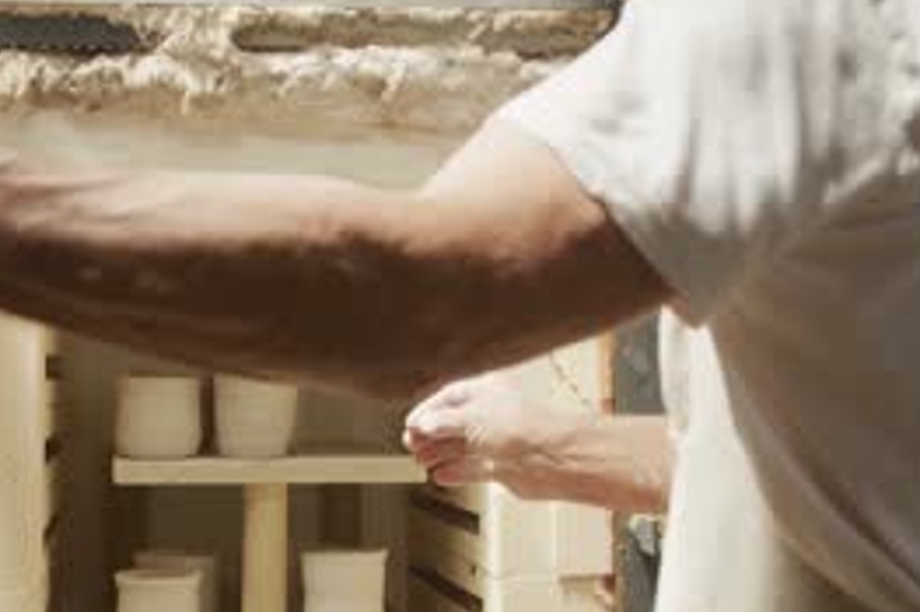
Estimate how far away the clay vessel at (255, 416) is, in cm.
210.3
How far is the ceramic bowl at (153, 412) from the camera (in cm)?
209.2
